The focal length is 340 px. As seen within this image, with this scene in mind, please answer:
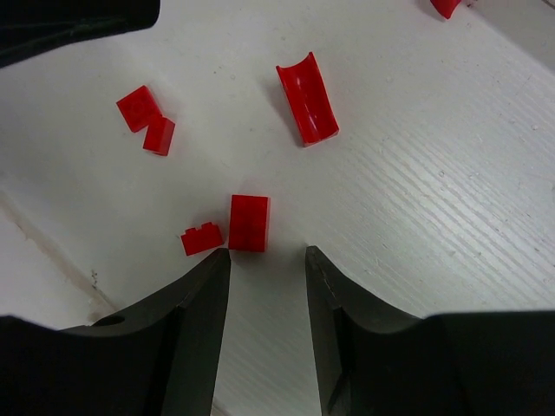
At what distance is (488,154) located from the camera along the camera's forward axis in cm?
14.5

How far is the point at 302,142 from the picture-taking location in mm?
152

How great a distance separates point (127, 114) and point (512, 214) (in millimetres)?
176

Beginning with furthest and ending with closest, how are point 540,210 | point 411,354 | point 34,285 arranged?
point 34,285, point 540,210, point 411,354

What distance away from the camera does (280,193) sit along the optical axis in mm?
153

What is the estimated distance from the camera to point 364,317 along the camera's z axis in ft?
0.242

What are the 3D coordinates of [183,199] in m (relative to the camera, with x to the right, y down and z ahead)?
(-0.044, -0.005, 0.158)

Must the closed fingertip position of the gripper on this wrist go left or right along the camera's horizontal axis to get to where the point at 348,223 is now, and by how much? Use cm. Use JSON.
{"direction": "right", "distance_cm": 3.5}

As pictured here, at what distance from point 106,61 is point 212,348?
140mm

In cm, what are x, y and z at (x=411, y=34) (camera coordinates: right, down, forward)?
(5.8, -7.7, 14.8)

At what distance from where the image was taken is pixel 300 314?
0.153m

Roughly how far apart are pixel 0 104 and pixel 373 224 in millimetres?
188

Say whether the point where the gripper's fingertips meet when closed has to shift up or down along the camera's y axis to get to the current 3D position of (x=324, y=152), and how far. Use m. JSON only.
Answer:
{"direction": "up", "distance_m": 0.045}

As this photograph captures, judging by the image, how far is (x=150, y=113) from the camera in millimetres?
156

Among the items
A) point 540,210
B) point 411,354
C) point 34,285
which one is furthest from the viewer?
point 34,285

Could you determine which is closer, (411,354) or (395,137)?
(411,354)

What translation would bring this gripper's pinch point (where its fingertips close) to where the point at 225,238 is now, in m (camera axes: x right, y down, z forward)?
(-0.019, -0.006, 0.007)

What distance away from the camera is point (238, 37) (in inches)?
6.11

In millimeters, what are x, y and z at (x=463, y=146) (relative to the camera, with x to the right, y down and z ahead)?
(79, -27, 146)

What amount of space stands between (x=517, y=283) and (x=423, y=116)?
8.2 centimetres

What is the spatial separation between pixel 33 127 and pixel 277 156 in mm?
120

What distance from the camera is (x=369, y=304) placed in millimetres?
83

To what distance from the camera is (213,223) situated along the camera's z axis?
0.156 metres

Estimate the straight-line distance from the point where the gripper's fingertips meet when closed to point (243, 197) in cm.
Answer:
2.7

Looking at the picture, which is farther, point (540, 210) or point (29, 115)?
point (29, 115)

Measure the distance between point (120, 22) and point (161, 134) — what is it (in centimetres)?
7.0
